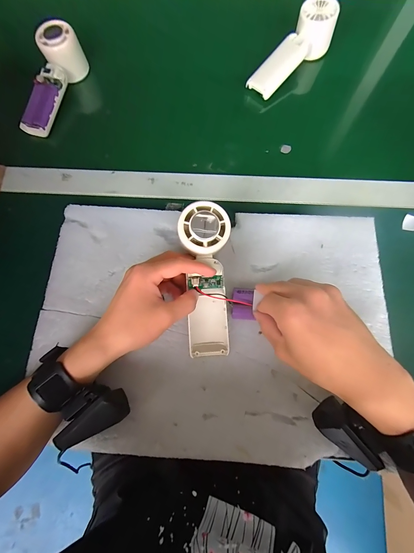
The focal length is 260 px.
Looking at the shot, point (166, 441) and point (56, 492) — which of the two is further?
point (56, 492)

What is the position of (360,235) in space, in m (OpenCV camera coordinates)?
(0.192, -0.051, 0.325)

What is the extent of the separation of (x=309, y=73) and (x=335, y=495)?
1.418 metres

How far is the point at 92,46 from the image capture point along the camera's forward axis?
0.454m

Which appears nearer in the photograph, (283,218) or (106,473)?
(283,218)

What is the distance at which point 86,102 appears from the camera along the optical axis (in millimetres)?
458

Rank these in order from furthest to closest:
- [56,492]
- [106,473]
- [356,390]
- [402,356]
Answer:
[56,492], [106,473], [402,356], [356,390]

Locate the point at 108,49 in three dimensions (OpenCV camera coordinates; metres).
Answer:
(-0.178, -0.410, 0.469)

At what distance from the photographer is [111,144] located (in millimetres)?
551

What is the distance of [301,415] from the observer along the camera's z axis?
0.272 metres

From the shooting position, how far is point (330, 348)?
7.87 inches

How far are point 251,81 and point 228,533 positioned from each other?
0.596 meters

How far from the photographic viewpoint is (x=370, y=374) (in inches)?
7.57

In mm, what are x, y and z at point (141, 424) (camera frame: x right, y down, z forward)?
(-69, 156, 274)

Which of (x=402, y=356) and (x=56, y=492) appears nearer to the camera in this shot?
(x=402, y=356)

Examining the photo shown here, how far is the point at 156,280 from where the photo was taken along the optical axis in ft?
0.831

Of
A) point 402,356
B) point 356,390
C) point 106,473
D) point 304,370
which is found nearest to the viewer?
point 356,390

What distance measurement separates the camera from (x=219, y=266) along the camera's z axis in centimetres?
29.5

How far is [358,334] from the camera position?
0.202m

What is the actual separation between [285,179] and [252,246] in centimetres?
11.1

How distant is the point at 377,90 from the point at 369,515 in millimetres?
1372

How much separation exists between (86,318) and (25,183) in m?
0.226

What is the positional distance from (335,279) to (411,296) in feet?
0.325
